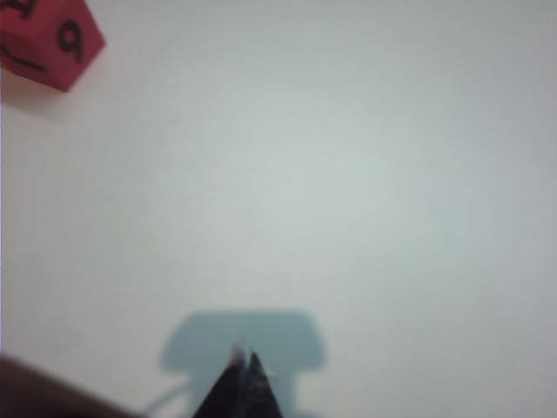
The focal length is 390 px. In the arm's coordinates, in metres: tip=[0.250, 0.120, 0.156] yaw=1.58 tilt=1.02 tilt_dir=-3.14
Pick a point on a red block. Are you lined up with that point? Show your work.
Red block: pixel (50, 38)
Where the gripper would land if it went straight down: (265, 388)
Error right in the image ~ -0.144 m
Error up in the image ~ 0.198 m
Image right, in the arm's axes = (cos(yaw), sin(yaw)) = (cos(1.58), sin(1.58)) = (-0.009, 1.000)
Image up, in the arm's axes = (-sin(yaw), cos(yaw)) = (-1.000, -0.009)
Move = error right * image right + error up * image up = -0.144 * (-0.009, 1.000) + 0.198 * (-1.000, -0.009) = (-0.197, -0.146) m
Target = tip + move = (0.250, 0.120) + (-0.197, -0.146) = (0.053, -0.026) m
Length of the move = sqrt((-0.197)**2 + (-0.146)**2) = 0.245 m
Lined up (within 0.02 m)? 0.245 >= 0.02, so no
